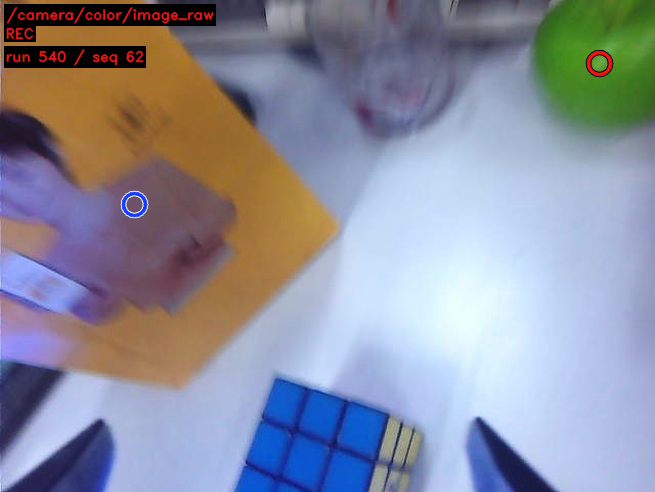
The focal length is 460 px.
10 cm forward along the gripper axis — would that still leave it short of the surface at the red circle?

Yes.

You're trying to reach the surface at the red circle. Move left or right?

right

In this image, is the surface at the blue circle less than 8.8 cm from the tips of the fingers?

No.

